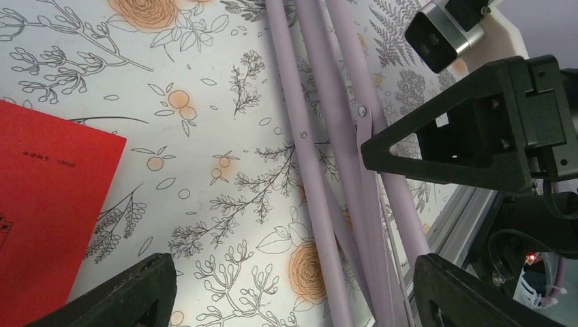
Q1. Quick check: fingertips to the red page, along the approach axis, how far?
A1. about 0.050m

